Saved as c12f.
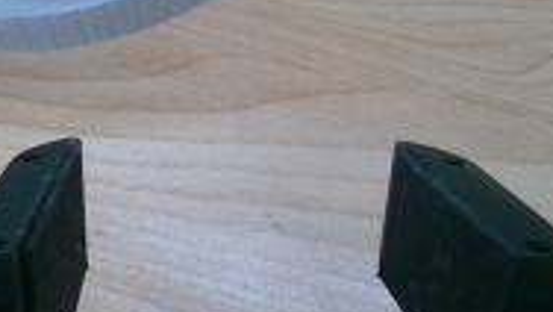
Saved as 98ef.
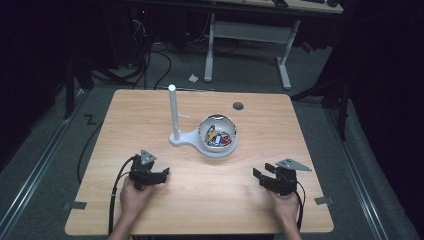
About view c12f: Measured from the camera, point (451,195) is nine centimetres away.
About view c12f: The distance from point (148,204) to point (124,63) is six centimetres.
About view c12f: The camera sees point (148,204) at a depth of seventeen centimetres.
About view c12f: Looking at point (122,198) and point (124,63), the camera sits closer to point (122,198).
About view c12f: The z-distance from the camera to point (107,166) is eighteen centimetres.
